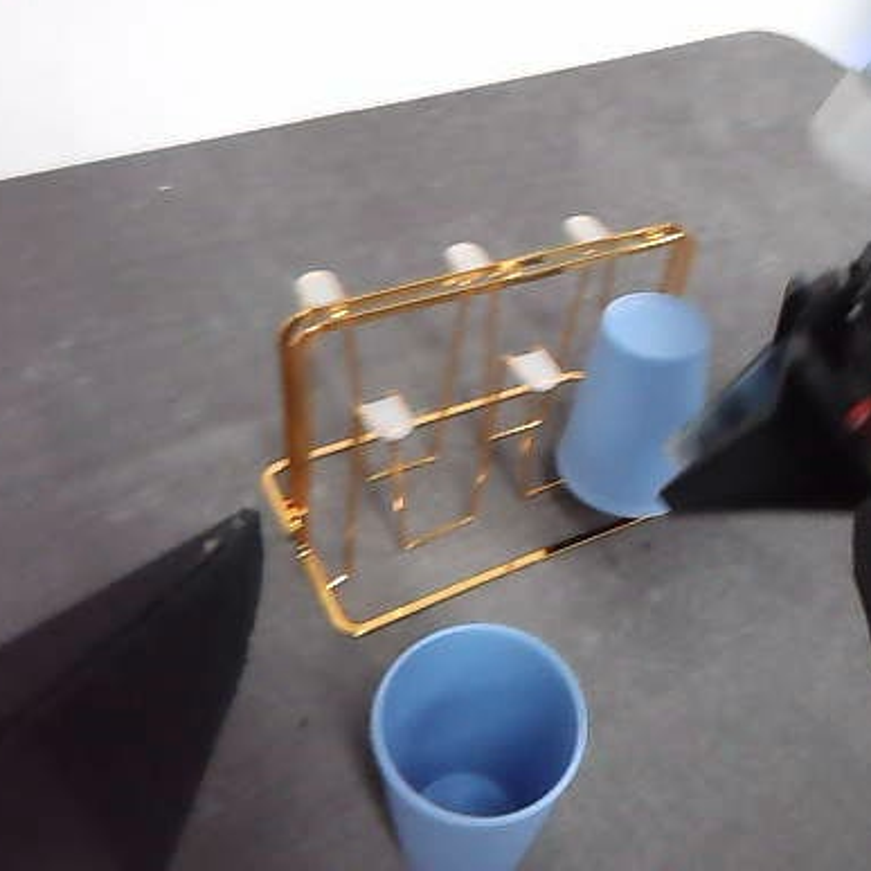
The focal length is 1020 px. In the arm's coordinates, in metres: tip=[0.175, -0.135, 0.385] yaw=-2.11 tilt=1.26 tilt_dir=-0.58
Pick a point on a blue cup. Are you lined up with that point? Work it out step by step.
Blue cup: at (644, 388)
Going straight down, the gripper lands: below the image
Error right in the image ~ 0.076 m
Error up in the image ~ 0.308 m
Image right, in the arm's axes = (cos(yaw), sin(yaw)) = (cos(-2.11), sin(-2.11)) = (-0.513, -0.858)
Image up, in the arm's axes = (-sin(yaw), cos(yaw)) = (0.858, -0.513)
Move = error right * image right + error up * image up = 0.076 * (-0.513, -0.858) + 0.308 * (0.858, -0.513) = (0.225, -0.223) m
Target = tip + move = (0.175, -0.135) + (0.225, -0.223) = (0.400, -0.358) m
Length of the move = sqrt(0.225**2 + (-0.223)**2) = 0.317 m
Lined up (within 0.02 m)? 0.317 >= 0.02, so no
